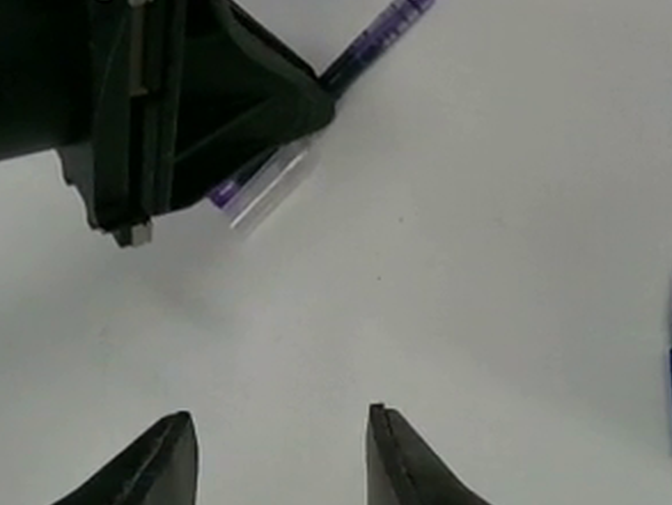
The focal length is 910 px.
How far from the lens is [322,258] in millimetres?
323

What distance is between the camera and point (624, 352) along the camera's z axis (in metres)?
0.264

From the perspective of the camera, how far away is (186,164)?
11.44 inches

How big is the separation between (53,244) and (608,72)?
23.9 cm

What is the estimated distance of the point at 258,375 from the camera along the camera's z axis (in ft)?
1.069

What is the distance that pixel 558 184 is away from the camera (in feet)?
0.936

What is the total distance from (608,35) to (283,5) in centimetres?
12.9

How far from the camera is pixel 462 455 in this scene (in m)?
0.281

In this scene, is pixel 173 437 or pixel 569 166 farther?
pixel 569 166

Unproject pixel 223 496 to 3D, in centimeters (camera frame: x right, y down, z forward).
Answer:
(-4.1, 8.8, 32.1)

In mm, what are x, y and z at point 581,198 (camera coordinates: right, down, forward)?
(75, -16, 280)

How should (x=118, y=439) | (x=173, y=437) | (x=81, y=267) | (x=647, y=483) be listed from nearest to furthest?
(x=173, y=437) < (x=647, y=483) < (x=118, y=439) < (x=81, y=267)

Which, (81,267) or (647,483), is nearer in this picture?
(647,483)

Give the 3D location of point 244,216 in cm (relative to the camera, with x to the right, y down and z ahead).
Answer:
(-3.5, -1.3, 34.4)

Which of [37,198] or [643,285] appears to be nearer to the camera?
[643,285]

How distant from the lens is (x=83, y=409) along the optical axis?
36.4 centimetres

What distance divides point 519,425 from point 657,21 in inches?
5.08

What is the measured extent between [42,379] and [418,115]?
194mm

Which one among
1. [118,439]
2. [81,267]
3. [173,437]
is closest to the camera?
[173,437]

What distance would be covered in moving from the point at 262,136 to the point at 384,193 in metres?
0.046

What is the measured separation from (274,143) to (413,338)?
82 mm

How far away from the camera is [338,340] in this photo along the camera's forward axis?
1.025 feet

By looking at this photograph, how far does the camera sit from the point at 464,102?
12.12 inches
